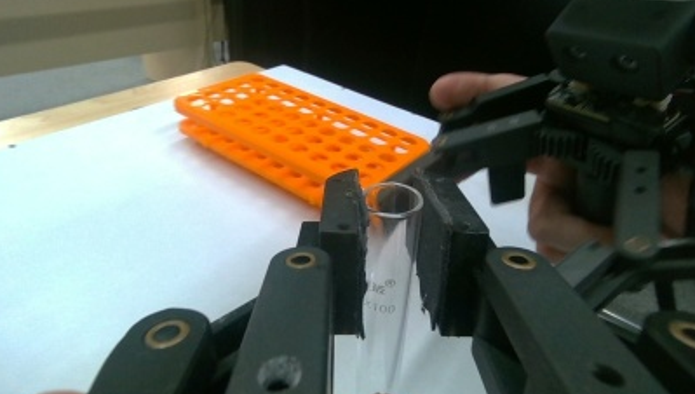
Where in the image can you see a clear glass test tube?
(382, 279)

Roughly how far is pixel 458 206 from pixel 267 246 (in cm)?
23.4

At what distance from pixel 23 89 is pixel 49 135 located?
194.2 centimetres

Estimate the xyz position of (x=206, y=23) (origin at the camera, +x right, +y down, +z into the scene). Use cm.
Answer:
(-62.6, -77.0, 167.1)

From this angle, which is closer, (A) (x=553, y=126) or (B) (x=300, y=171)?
(A) (x=553, y=126)

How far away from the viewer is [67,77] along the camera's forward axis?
195.8cm

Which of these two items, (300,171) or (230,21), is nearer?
(300,171)

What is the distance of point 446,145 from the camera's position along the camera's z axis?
176mm

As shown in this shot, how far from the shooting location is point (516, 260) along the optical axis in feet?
0.25

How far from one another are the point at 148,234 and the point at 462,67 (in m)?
0.97

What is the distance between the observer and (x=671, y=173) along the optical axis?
143 millimetres

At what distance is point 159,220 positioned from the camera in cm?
31.0

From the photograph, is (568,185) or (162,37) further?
(162,37)

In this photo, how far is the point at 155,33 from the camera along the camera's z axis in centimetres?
157.4

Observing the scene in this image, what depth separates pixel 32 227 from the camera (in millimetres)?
284

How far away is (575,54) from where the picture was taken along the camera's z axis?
0.525ft

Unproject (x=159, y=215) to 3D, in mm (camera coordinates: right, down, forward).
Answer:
(-157, 15, 315)

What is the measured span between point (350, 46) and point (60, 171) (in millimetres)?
1071
